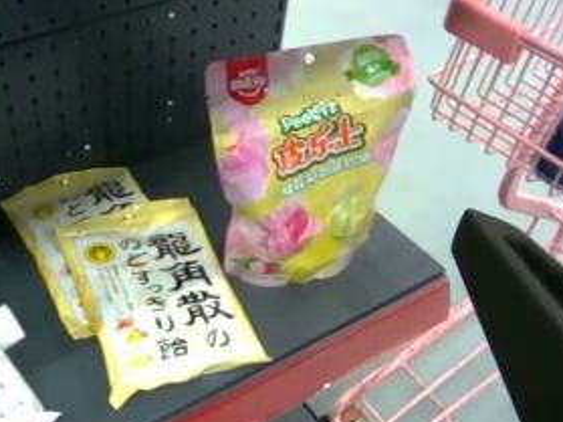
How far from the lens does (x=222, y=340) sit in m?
0.528

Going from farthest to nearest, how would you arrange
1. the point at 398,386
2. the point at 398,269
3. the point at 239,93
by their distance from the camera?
the point at 398,386, the point at 398,269, the point at 239,93

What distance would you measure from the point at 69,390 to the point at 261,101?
26.7cm

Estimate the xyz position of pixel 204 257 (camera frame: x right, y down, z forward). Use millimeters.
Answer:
(-69, 42, 583)

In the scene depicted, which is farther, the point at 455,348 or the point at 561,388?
the point at 455,348

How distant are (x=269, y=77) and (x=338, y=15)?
1.851 m

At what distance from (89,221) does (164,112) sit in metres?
0.158

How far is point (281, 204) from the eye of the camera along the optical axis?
550mm

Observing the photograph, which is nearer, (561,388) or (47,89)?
(561,388)

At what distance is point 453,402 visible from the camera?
3.629ft

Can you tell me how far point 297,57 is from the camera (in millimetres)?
529

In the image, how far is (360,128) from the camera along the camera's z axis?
554mm

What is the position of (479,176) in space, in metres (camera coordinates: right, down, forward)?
(0.434, -0.073, 1.618)

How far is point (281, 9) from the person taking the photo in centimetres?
71.3

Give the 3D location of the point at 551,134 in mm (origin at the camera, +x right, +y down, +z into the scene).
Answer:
(209, -59, 581)

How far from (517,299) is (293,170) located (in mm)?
437

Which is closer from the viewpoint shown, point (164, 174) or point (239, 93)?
point (239, 93)

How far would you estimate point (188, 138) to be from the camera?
733mm

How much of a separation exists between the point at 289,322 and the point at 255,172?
0.136m

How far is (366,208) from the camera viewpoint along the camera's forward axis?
0.601 metres

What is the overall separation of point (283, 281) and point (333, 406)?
0.400m

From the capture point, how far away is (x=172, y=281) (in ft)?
1.815

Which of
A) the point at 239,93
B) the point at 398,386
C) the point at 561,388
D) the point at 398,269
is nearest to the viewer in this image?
the point at 561,388
